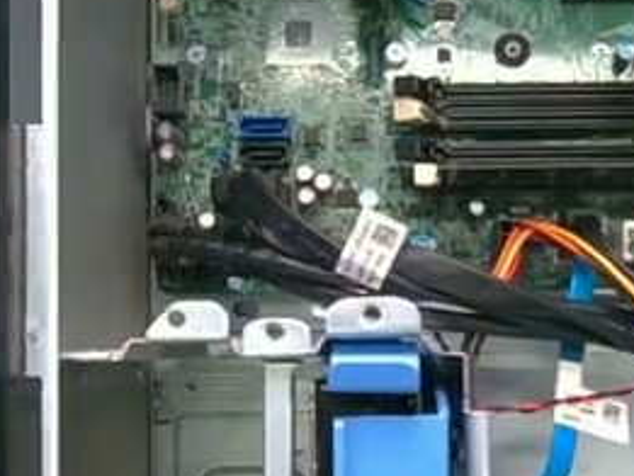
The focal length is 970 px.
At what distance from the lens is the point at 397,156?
0.31 metres

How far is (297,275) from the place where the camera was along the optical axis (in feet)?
0.87

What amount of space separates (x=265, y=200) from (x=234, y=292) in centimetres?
6.8

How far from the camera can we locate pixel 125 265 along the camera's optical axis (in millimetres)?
277

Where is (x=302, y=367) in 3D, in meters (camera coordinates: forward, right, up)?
(0.183, -0.003, -0.025)

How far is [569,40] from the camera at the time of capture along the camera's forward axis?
12.70 inches

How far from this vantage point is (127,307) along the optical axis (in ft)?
0.92

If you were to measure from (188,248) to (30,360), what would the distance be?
0.367 feet

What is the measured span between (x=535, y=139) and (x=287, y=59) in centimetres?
8.6

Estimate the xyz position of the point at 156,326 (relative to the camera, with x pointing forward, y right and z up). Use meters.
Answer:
(0.179, -0.029, -0.016)

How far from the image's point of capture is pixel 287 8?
0.33 metres

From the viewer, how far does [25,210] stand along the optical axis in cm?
17.4

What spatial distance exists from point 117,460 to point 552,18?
0.20 metres

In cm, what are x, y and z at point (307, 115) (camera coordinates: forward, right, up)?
(32.6, -0.3, 4.0)

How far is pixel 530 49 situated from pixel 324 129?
0.242 ft

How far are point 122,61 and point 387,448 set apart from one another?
16.2 cm

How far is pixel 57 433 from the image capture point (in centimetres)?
17.1

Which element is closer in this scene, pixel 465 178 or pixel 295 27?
pixel 465 178

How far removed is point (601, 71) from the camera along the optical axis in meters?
0.32

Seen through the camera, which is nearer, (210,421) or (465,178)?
(465,178)
